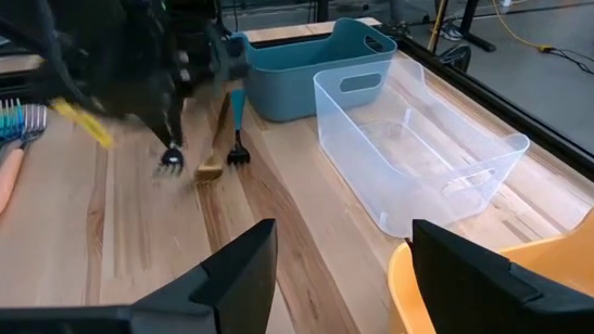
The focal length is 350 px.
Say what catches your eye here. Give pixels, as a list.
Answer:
- clear bin [417, 150]

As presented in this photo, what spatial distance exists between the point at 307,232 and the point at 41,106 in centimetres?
41.3

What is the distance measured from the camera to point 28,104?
492mm

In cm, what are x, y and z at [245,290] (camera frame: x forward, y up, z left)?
(7.2, -2.5, 1.0)

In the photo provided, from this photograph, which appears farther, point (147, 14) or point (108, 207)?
point (108, 207)

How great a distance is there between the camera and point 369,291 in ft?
0.91

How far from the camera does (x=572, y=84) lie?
240.0cm

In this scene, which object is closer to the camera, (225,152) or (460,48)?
(225,152)

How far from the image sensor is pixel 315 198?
0.36 metres

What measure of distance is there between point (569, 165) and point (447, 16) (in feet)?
10.97

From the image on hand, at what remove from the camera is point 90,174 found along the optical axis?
388 mm

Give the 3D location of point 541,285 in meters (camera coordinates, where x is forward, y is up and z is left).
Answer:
(0.062, -0.022, -0.045)

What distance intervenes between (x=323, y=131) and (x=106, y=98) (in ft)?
0.74

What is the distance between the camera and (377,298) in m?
0.27

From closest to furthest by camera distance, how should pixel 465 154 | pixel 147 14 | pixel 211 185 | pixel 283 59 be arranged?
1. pixel 147 14
2. pixel 211 185
3. pixel 465 154
4. pixel 283 59

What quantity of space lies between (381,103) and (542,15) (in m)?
4.22

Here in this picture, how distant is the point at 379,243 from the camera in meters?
0.31

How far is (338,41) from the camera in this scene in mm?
556
